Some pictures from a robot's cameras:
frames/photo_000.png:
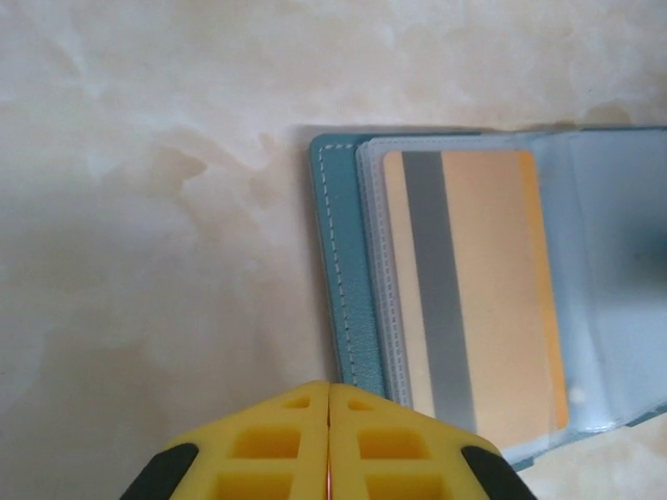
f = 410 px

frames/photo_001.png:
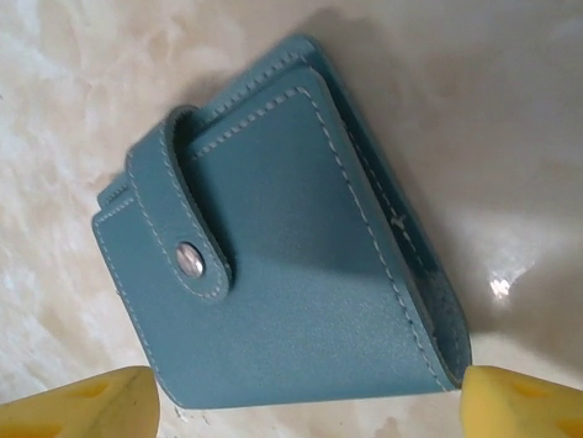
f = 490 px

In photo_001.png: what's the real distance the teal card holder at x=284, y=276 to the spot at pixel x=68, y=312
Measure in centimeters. approximately 16.3 cm
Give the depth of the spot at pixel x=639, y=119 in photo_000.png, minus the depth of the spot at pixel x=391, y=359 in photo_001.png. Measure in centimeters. 6.1 cm
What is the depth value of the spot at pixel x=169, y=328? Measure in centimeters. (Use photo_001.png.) approximately 14.3 cm
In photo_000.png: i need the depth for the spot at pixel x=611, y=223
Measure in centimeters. approximately 13.9 cm
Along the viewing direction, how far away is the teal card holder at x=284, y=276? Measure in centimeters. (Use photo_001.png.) approximately 10.7 cm
